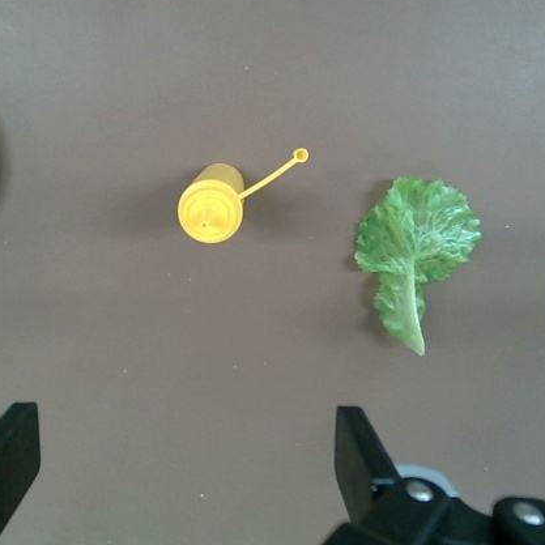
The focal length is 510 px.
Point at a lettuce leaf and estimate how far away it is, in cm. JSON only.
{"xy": [421, 231], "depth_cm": 48.9}
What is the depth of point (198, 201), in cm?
35.9
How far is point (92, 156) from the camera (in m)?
0.503
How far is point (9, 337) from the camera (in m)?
0.553
